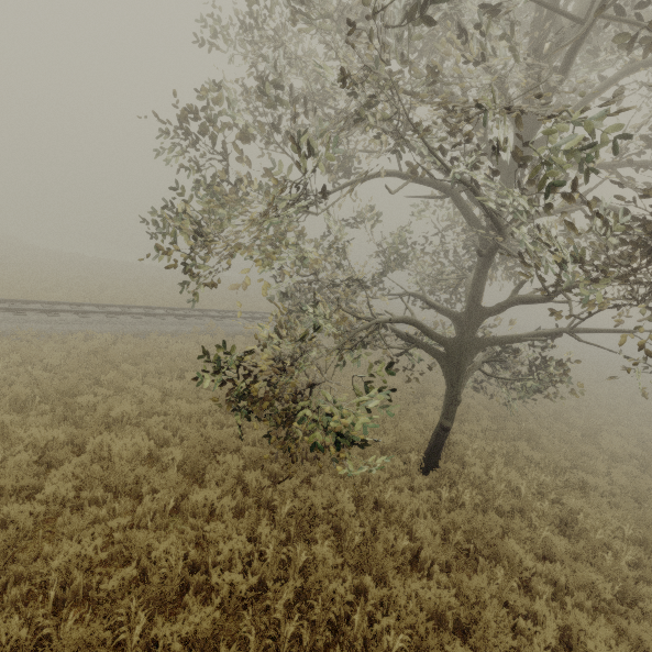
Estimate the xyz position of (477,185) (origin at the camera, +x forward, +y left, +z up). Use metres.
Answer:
(5.90, -2.56, 2.38)

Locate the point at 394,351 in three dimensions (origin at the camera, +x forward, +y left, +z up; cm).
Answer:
(2273, -439, -161)

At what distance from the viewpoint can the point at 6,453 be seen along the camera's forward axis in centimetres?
681

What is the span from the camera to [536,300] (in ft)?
25.9

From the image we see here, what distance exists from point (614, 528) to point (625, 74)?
32.4 ft

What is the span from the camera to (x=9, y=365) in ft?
33.1

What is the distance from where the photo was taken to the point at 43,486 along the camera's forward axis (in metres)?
6.00

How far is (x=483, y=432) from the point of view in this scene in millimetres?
13219

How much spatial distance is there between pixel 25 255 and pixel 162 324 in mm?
23576

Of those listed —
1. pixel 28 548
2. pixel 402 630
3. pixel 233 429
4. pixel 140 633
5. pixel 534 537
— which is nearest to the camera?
pixel 140 633

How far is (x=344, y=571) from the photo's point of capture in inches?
228

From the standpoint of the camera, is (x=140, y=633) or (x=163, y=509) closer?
(x=140, y=633)

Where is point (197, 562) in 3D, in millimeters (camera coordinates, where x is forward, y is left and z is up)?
(5588, 2020, -3705)

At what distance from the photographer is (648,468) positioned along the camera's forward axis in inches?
501

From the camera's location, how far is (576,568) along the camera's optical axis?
6836 mm

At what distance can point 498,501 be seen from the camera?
8260 millimetres

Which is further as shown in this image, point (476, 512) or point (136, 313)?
point (136, 313)

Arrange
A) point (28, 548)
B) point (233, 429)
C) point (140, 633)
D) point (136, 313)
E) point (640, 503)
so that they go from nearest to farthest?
point (140, 633) → point (28, 548) → point (233, 429) → point (640, 503) → point (136, 313)

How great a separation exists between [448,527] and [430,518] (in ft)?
1.32

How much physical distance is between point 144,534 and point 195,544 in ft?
3.26

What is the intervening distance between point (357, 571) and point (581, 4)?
11.8 meters

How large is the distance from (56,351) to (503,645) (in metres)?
14.4

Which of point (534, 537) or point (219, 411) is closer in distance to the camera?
point (534, 537)
